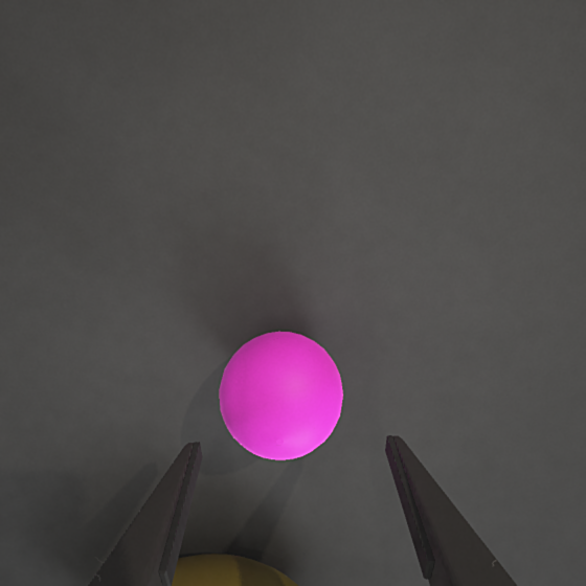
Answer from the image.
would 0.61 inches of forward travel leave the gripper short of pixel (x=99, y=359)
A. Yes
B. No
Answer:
A
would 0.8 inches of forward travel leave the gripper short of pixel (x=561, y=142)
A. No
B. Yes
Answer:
B
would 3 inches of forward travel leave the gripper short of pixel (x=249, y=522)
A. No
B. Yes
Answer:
A
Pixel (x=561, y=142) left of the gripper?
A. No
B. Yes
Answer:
A
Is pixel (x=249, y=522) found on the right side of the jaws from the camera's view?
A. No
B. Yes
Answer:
A
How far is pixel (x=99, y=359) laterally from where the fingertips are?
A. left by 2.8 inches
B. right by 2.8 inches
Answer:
A
